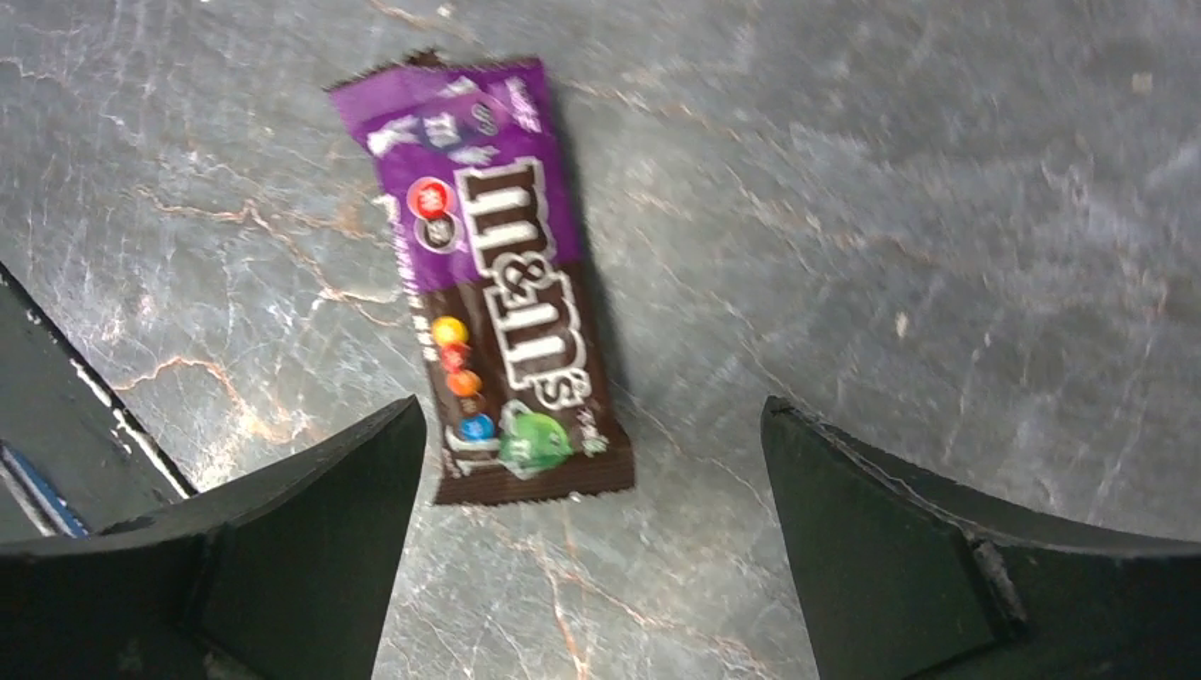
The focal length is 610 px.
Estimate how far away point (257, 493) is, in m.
0.087
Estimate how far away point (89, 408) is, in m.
0.267
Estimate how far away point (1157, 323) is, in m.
0.144
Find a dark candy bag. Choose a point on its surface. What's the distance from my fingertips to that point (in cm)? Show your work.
Where the fingertips would meet: at (591, 411), depth ≈ 15.0 cm
Dark candy bag: at (448, 123), depth ≈ 17.2 cm
Ahead = object depth − fingertip depth = 17.2 − 15.0 = 2.2 cm
Right of the fingertips ≈ -4.1 cm
Down from the fingertips ≈ -7.8 cm
Total distance = √(ahead² + right² + down²) = √(2.2² + (-4.1)² + (-7.8)²) = 9.1 cm
